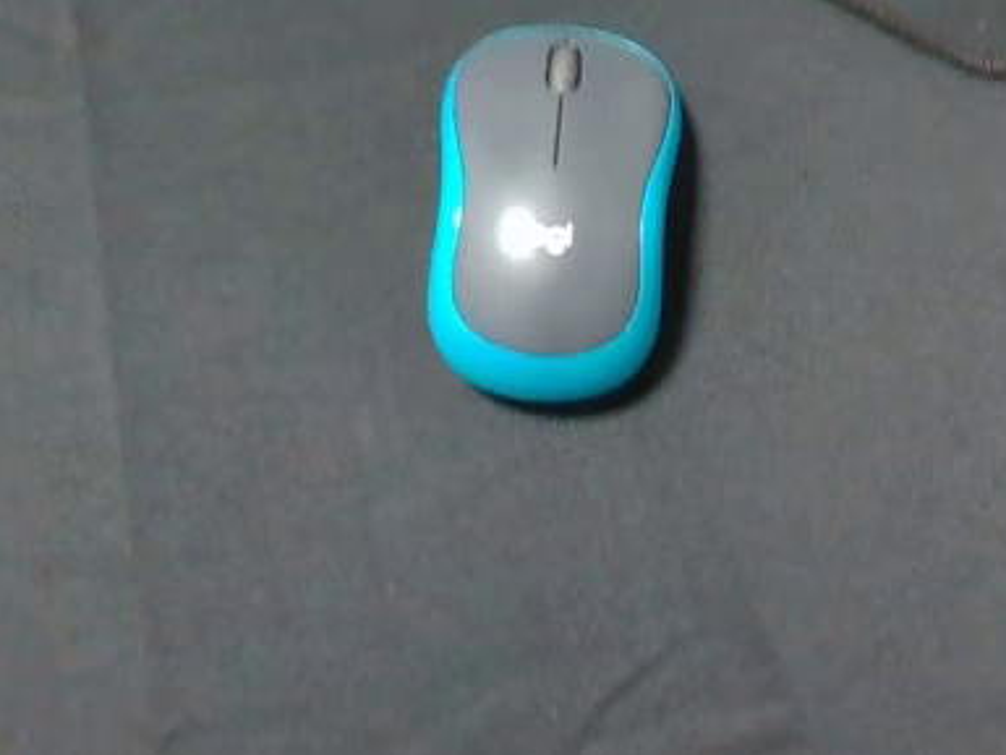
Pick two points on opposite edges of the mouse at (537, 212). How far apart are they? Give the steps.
True size ≈ 5.1 cm
Edges: (438, 202), (664, 226)
Size in the image = √((664 − 438)² + (226 − 202)²) = 227 px
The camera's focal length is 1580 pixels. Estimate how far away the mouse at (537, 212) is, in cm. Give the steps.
Depth = focal length × true size ÷ size in the image = 1580 × 5.1 ÷ 227 = 35.5 cm
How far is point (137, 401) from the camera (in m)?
0.366
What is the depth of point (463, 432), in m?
0.367
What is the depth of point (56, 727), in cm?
10.6
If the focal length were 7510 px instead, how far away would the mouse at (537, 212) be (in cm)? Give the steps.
Depth = focal length × true size ÷ size in the image = 7510 × 5.1 ÷ 227 = 168.7 cm
